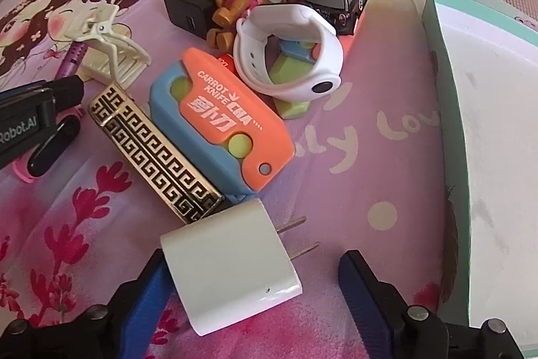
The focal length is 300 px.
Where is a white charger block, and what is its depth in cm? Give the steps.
Location: (231, 269)
Opposite edges: (209, 216), (251, 316)
Size in pixels = √((251 - 209)² + (316 - 216)²) = 108 px
Physical size ≈ 3.9 cm
Distance from the camera = focal length × physical size / size in pixels = 300 × 3.9 / 108 = 10.8 cm
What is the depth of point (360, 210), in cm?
12.7
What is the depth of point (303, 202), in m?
0.13
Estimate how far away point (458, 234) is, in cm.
9.5
